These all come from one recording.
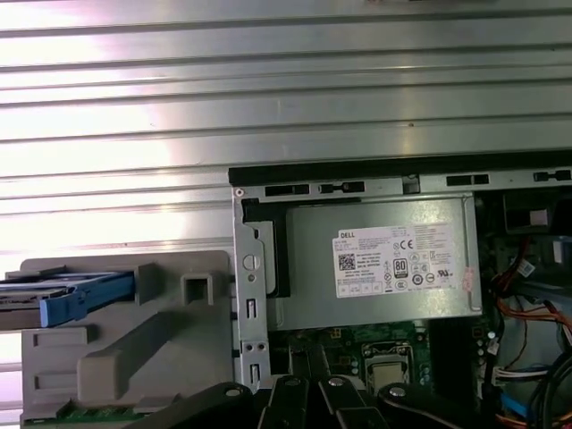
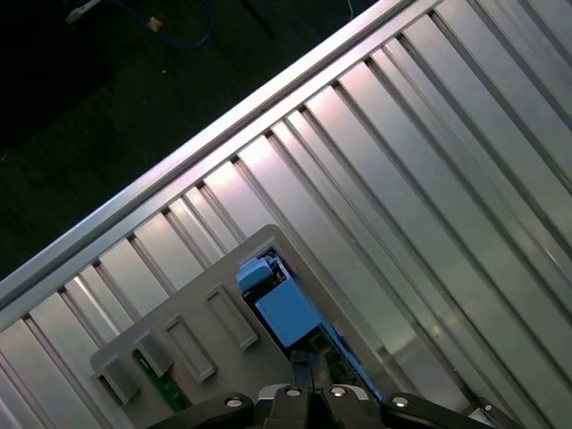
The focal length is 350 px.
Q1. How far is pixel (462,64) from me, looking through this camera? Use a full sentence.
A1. The z-distance from the camera to pixel (462,64) is 337 millimeters.

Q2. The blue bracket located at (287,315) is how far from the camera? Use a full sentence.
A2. Measured from the camera, the blue bracket located at (287,315) is 167 millimeters away.

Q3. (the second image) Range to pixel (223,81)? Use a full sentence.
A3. In camera coordinates, pixel (223,81) has a depth of 1150 millimeters.

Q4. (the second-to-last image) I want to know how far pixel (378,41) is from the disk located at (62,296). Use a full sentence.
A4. Going straight from pixel (378,41) to the disk located at (62,296) covers 387 millimeters.

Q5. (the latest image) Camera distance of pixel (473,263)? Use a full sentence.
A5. Seen from the camera, pixel (473,263) lies at a depth of 330 millimeters.

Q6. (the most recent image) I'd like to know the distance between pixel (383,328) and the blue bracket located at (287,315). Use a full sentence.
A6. From pixel (383,328) to the blue bracket located at (287,315) it is 189 millimeters.

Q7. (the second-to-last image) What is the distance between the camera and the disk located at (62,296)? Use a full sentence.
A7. Along the camera's viewing axis, the disk located at (62,296) is 227 millimeters out.

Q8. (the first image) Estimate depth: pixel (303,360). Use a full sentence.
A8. Pixel (303,360) has a depth from the camera of 139 millimeters.

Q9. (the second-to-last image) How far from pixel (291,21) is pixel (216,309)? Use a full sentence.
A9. A straight line from pixel (216,309) to pixel (291,21) would be 325 millimeters long.

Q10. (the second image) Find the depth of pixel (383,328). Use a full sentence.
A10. The distance from the camera to pixel (383,328) is 325 millimeters.

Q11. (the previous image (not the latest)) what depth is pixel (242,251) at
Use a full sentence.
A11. From where the picture was taken, pixel (242,251) is about 207 millimeters away.

